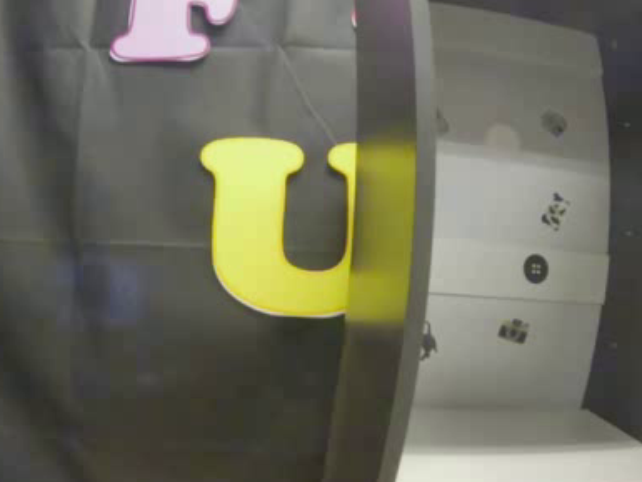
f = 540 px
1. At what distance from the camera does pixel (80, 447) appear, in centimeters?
81.9 cm from the camera.
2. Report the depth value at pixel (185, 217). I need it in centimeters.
Estimated at 85.6 cm.
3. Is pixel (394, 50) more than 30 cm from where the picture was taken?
yes
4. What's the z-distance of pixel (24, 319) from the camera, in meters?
0.811 m.
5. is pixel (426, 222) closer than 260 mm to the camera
no
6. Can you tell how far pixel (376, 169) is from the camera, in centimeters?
I'd say 56.4 cm.
